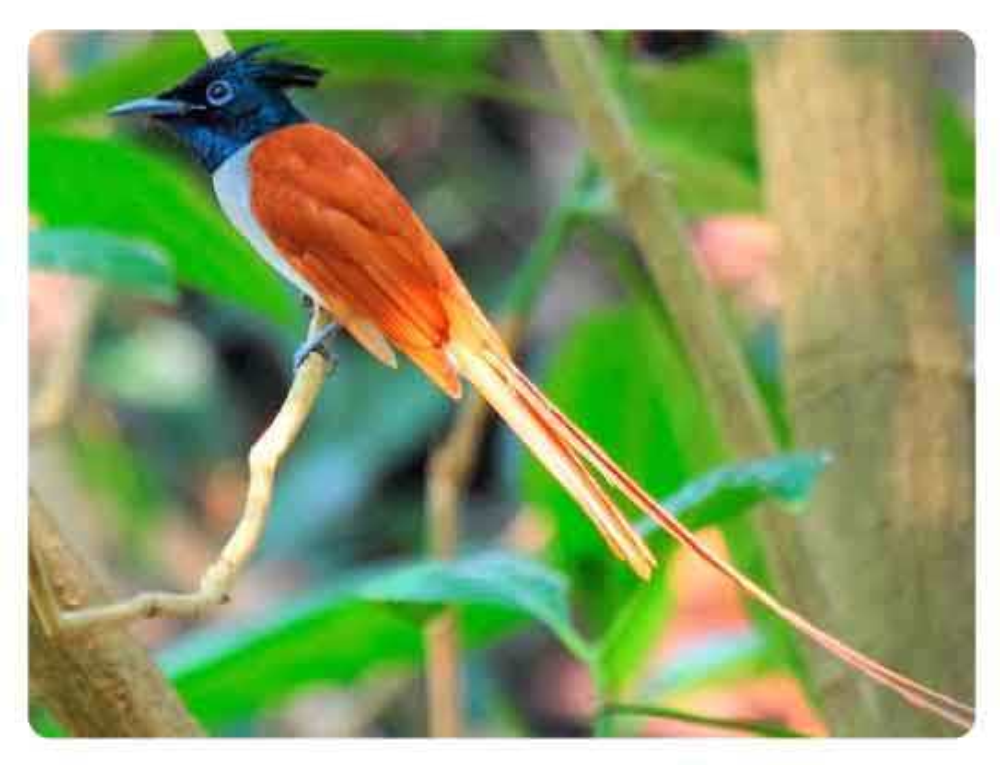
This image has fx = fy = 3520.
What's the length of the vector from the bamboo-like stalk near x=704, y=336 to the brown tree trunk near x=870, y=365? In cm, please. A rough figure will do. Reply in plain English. The estimated distance from the brown tree trunk near x=870, y=365 to the bamboo-like stalk near x=704, y=336 is 7 cm.
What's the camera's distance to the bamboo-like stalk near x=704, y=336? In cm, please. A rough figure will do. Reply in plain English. The estimated depth of the bamboo-like stalk near x=704, y=336 from the camera is 110 cm.
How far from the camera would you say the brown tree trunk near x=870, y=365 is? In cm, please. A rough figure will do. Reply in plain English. From where the picture was taken, the brown tree trunk near x=870, y=365 is about 114 cm away.
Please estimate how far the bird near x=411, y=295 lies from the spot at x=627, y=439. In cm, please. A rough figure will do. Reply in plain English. The bird near x=411, y=295 and the spot at x=627, y=439 are 12 cm apart.
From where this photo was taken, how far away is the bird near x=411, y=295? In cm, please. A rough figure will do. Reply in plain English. The distance between the camera and the bird near x=411, y=295 comes out to 111 cm.
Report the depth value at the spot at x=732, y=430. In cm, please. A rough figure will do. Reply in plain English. The spot at x=732, y=430 appears at a camera distance of 111 cm.
